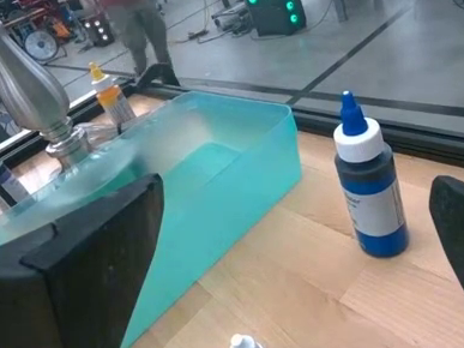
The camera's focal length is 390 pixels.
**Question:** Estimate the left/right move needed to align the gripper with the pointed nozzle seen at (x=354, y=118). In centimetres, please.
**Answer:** Right by 4.4 cm.

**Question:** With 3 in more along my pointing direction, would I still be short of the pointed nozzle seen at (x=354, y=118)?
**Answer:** Yes.

